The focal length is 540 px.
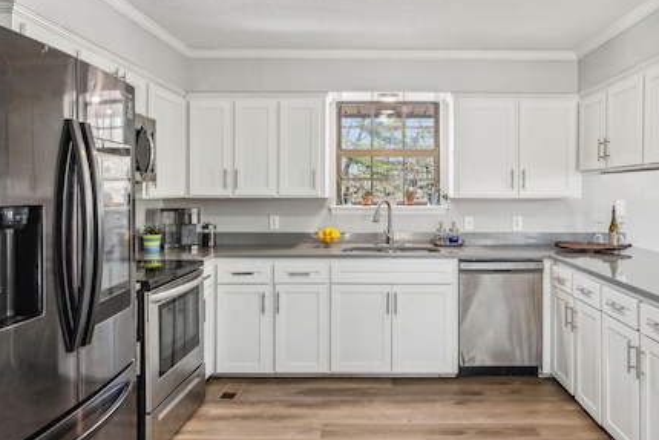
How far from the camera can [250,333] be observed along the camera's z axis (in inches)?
155

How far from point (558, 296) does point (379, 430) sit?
1.51m

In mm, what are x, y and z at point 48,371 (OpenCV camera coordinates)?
(-797, 433, 1666)

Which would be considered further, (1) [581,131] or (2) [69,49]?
(1) [581,131]

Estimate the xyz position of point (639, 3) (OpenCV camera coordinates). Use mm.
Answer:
(1850, -1290, 3025)

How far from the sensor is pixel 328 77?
4361mm

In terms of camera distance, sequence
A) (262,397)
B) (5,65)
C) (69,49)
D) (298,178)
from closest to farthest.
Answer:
(5,65)
(69,49)
(262,397)
(298,178)

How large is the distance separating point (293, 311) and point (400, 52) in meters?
2.18

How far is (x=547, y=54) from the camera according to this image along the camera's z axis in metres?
4.15

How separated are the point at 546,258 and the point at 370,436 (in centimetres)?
173

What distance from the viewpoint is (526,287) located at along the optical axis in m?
3.71

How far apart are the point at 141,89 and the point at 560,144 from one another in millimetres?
3057

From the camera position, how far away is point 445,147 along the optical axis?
14.8 feet

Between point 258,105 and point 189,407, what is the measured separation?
2.25 m

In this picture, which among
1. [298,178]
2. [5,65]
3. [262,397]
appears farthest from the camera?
[298,178]

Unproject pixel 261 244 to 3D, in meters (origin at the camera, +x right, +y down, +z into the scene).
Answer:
(-0.54, 0.20, 4.52)

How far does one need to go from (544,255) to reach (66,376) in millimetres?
3024

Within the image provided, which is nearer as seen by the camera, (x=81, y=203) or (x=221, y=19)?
(x=81, y=203)

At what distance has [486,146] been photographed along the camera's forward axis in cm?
416

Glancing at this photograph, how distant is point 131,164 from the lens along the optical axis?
2200mm

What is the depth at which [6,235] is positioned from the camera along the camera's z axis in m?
1.56

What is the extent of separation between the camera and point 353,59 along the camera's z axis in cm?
433

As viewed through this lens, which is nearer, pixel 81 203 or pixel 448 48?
pixel 81 203
